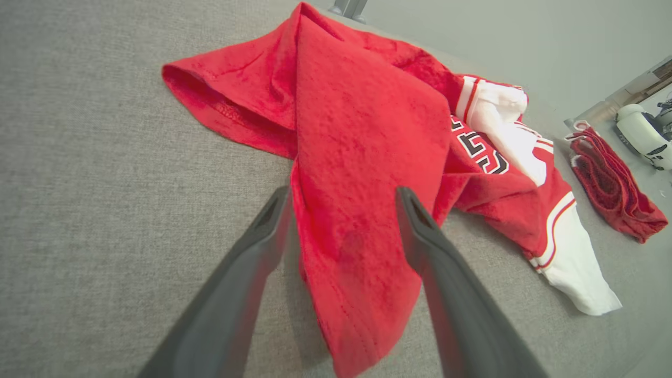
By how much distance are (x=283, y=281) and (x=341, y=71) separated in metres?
0.127

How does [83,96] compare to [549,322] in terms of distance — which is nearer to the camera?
[83,96]

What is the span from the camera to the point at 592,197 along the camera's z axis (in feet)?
1.115

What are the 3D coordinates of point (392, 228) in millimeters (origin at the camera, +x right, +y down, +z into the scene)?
(30, 25, 132)

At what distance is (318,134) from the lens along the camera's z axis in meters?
0.148

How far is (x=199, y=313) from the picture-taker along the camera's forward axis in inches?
2.25

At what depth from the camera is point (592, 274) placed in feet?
0.785

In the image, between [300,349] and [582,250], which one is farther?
[582,250]

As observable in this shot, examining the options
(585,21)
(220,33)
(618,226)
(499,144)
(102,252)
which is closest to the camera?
(102,252)

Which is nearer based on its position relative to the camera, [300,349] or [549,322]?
[300,349]

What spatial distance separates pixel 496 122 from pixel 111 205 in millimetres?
302

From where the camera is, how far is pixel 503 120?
10.04 inches

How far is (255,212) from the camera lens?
5.71 inches

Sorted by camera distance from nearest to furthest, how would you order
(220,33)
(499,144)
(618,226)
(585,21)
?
(220,33), (499,144), (618,226), (585,21)

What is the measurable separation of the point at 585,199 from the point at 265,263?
1.479 ft

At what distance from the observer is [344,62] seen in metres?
0.159

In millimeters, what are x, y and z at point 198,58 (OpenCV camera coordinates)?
(-88, -79, 164)

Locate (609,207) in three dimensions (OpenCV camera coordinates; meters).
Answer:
(0.370, 0.036, 0.325)

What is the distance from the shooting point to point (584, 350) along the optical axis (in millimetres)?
219

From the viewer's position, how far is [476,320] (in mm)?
56

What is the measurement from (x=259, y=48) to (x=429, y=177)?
0.146 m

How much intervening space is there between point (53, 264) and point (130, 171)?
0.050m

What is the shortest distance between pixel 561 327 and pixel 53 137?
38.3 cm
